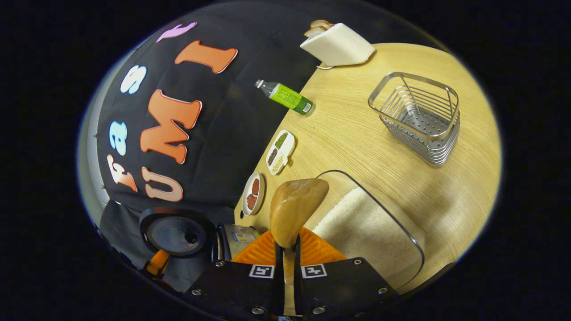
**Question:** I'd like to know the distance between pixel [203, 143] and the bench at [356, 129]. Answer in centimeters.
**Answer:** Approximately 64.7 cm

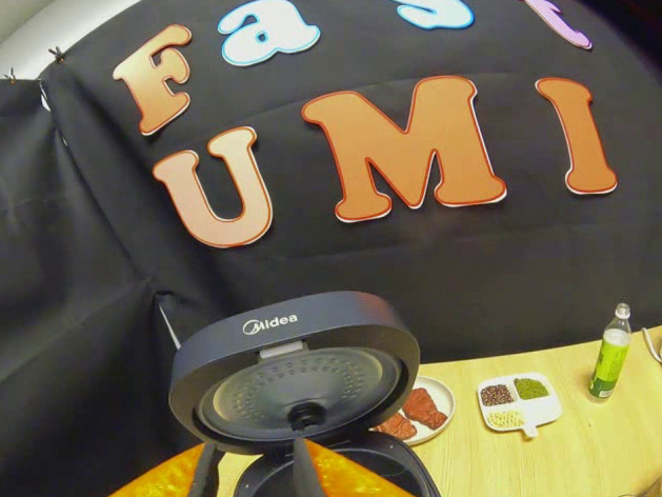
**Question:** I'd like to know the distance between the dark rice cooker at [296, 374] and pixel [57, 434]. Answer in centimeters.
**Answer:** Approximately 65.0 cm

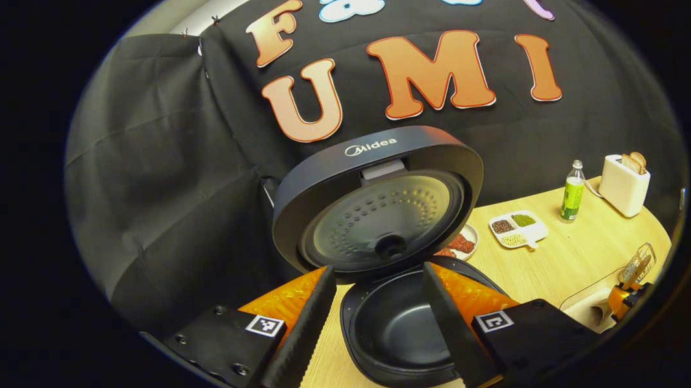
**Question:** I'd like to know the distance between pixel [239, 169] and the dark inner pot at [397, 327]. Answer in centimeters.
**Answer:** Approximately 86.7 cm

